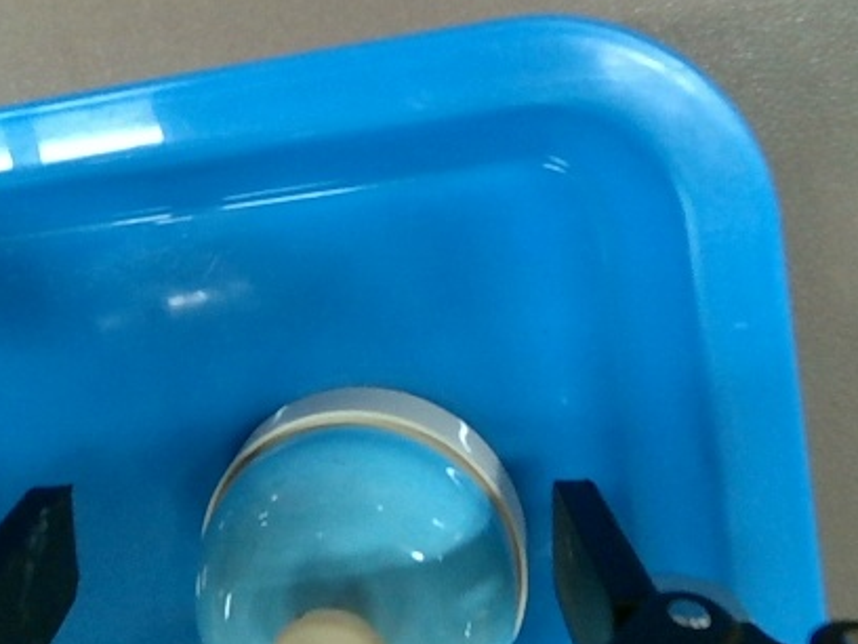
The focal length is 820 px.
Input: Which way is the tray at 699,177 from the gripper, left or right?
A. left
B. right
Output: B
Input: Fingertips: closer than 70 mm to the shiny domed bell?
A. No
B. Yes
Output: B
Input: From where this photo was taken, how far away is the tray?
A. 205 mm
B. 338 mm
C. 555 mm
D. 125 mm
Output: D
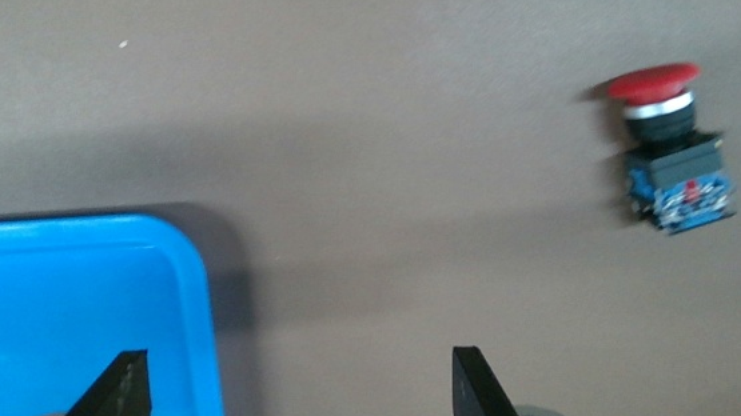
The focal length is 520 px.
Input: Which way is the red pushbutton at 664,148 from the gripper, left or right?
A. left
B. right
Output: B
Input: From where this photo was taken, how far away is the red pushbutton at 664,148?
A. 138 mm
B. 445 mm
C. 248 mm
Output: C
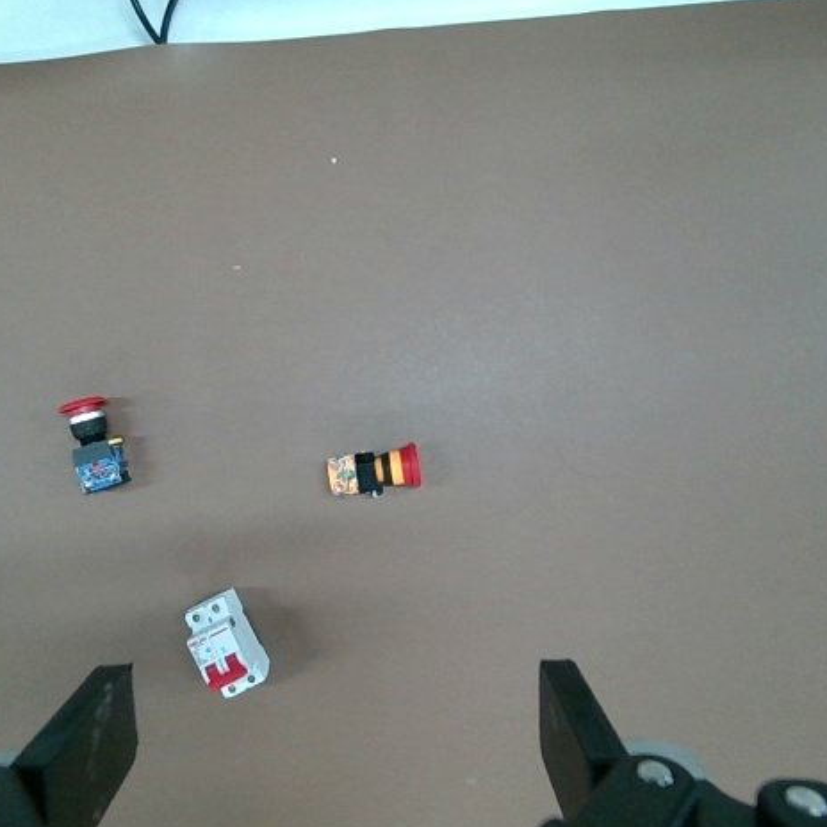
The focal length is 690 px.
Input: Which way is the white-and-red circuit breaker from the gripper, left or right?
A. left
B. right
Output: A
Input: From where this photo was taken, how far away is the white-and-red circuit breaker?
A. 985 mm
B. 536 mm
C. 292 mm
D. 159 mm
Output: B
